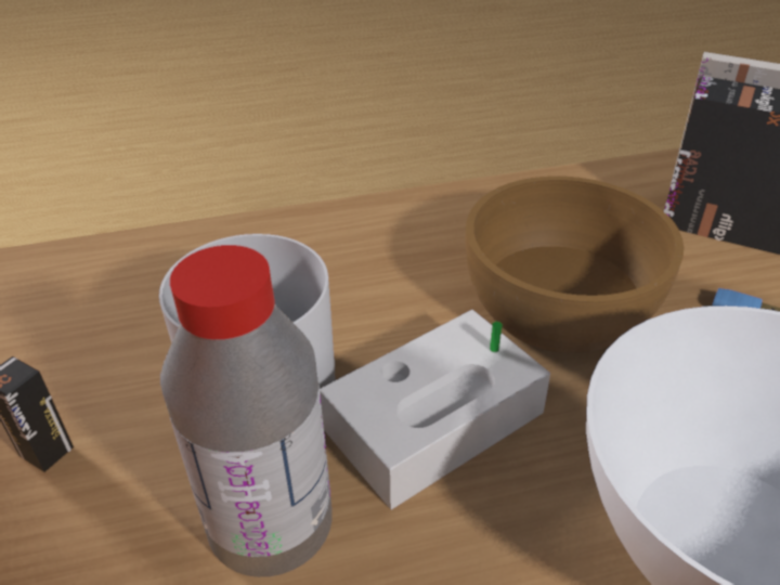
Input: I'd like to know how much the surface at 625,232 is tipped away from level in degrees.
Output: 77
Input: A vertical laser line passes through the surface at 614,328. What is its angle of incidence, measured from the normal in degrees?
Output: 78
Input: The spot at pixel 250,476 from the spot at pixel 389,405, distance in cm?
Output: 9
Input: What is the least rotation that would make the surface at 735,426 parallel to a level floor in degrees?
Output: 61
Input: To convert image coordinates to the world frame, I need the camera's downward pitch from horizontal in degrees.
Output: 40
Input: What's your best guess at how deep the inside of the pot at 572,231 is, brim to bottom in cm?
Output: 4
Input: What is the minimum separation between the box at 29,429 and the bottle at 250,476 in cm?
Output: 7
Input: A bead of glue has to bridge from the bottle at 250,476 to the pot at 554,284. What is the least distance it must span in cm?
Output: 12
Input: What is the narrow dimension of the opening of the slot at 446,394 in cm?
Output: 2
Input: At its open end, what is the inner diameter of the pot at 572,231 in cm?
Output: 10
